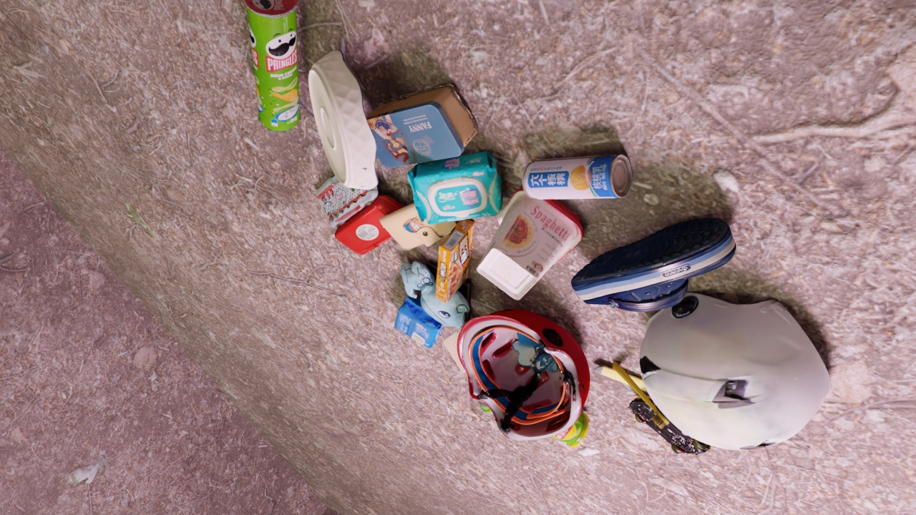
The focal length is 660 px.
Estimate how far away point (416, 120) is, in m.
0.900
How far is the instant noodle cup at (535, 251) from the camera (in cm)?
93.4
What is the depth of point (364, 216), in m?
1.159
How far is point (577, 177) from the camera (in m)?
0.816
